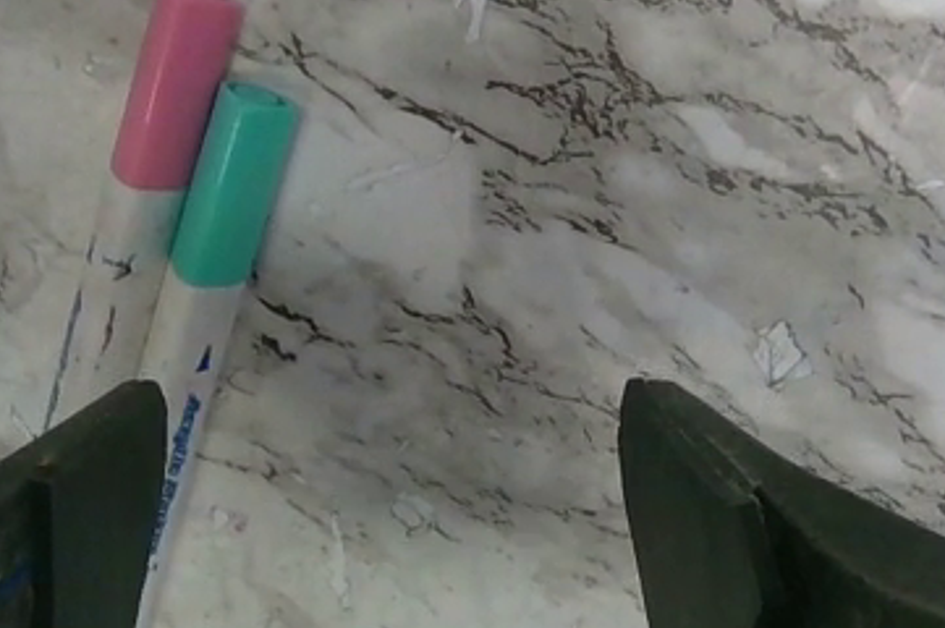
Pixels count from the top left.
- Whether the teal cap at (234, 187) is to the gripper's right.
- no
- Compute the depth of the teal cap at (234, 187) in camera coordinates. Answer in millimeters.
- approx. 157 mm
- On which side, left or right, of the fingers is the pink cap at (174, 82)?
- left
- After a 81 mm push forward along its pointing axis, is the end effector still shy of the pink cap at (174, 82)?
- no
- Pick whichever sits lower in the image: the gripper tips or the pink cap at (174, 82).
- the gripper tips
